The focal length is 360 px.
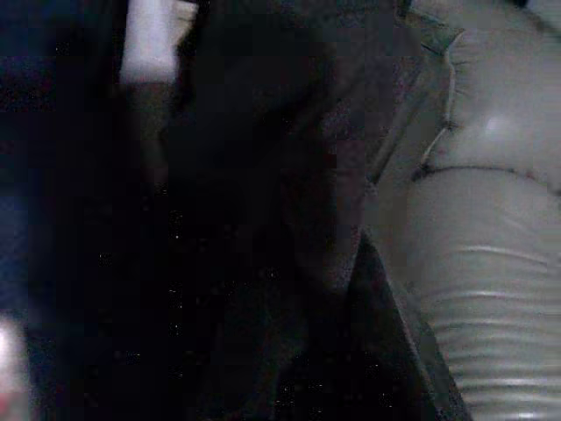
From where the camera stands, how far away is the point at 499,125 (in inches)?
17.31

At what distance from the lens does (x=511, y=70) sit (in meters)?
0.437

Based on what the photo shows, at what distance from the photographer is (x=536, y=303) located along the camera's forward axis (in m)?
0.378

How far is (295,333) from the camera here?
0.063m

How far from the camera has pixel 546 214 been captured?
450mm

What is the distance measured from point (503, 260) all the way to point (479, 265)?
0.092ft

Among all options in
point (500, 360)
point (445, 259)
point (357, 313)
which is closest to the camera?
point (357, 313)

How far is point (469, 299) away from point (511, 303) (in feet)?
0.132

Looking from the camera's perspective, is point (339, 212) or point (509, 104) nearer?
point (339, 212)

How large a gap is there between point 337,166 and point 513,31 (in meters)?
0.567

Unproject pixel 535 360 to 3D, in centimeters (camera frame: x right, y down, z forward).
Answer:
(25.2, 15.5, 34.5)

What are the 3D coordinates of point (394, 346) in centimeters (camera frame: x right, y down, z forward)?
(1.9, 2.3, 5.7)

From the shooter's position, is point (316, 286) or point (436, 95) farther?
point (436, 95)

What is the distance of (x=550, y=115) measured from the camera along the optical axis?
0.441 meters

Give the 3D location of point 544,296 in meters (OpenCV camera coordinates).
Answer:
(0.290, 0.101, 0.383)

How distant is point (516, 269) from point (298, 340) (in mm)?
433

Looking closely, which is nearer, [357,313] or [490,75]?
[357,313]

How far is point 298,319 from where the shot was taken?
64mm

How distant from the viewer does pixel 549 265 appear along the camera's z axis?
0.408 m

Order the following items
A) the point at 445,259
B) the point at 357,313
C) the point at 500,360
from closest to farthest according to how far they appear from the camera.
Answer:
the point at 357,313
the point at 500,360
the point at 445,259

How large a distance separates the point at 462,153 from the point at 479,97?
74 millimetres

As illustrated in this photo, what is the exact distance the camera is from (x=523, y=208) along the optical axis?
1.465ft

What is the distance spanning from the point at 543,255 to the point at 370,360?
463 mm
